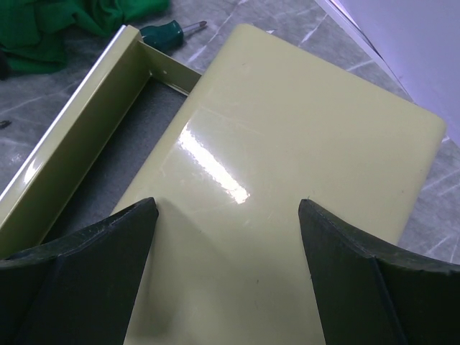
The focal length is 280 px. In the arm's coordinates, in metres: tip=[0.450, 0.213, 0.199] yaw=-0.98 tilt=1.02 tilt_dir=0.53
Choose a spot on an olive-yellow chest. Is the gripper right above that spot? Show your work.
Olive-yellow chest: pixel (302, 151)
Going straight down, the gripper lands at: (225, 206)
Gap right in the picture ≈ 0.042 m
Gap up in the picture ≈ 0.031 m
Picture right, in the arm's axes = (cos(yaw), sin(yaw)) = (cos(-0.98), sin(-0.98)) = (0.557, -0.830)
Picture up, in the arm's axes = (-sin(yaw), cos(yaw)) = (0.830, 0.557)
Move = gap right × picture right + gap up × picture up = 0.042 × (0.557, -0.830) + 0.031 × (0.830, 0.557) = (0.049, -0.018) m
Target = tip + move = (0.450, 0.213) + (0.049, -0.018) = (0.499, 0.195) m
Distance to move = √(0.049² + (-0.018)²) = 0.052 m
Lined up (within 0.02 m)? 0.052 ≥ 0.02, so no
